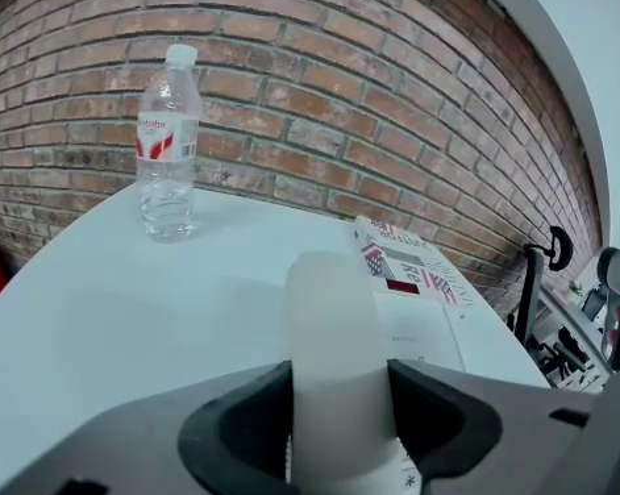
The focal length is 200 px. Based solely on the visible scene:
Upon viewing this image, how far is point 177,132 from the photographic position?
176mm

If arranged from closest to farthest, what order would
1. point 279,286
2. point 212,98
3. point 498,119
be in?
point 279,286
point 212,98
point 498,119

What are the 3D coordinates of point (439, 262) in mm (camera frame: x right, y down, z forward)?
(263, 27, 355)

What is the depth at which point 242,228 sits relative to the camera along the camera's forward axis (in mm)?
326

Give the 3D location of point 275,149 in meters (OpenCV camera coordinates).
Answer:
(-0.072, -0.199, 0.390)

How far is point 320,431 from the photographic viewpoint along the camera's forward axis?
61 mm

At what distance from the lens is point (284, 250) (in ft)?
1.00

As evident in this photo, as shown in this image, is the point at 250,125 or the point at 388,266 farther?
the point at 250,125

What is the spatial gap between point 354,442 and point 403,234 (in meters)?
0.43

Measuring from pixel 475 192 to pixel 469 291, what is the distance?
0.33 m

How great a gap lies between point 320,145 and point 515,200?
711mm

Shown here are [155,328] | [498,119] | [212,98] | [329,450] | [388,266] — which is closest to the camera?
[329,450]

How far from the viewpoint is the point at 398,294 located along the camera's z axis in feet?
0.54

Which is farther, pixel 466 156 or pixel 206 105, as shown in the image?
pixel 466 156

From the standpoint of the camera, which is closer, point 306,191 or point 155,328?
point 155,328

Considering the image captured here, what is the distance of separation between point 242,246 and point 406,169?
401 millimetres

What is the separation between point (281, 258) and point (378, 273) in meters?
0.15

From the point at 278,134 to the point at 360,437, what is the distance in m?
0.45

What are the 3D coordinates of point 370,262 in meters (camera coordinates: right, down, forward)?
(0.102, 0.025, 0.324)

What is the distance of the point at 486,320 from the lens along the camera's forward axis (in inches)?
10.94

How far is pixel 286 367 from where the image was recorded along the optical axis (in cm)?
7.6

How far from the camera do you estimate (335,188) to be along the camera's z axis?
1.463ft

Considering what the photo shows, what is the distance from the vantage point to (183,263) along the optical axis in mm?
223
